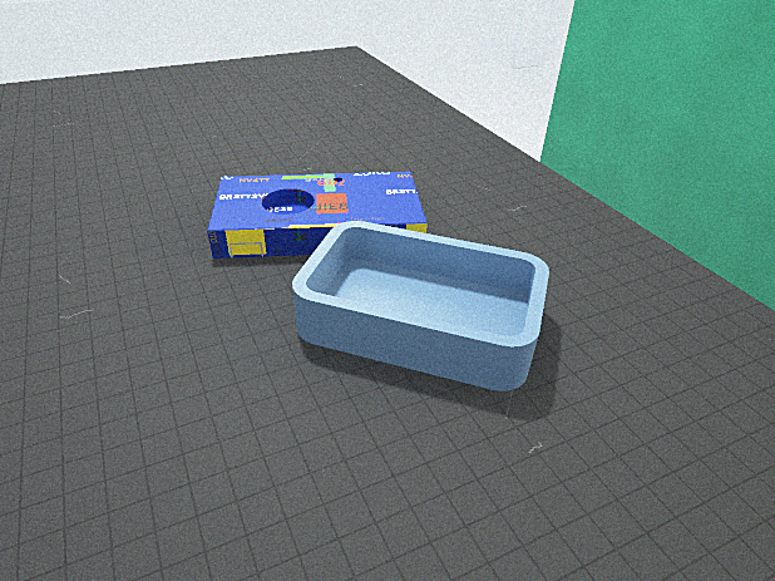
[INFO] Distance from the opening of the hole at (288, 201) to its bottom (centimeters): 1.0cm
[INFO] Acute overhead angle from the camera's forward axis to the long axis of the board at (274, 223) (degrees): 82°
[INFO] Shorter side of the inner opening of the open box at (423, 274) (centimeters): 5.9cm
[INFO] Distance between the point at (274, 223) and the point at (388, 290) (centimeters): 7.8cm
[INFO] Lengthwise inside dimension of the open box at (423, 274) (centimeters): 10.0cm
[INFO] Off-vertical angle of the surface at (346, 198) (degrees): 90°
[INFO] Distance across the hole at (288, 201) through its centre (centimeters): 3.1cm
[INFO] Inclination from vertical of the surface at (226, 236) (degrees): 2°
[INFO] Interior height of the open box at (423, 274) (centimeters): 2.0cm
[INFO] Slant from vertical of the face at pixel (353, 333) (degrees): 0°
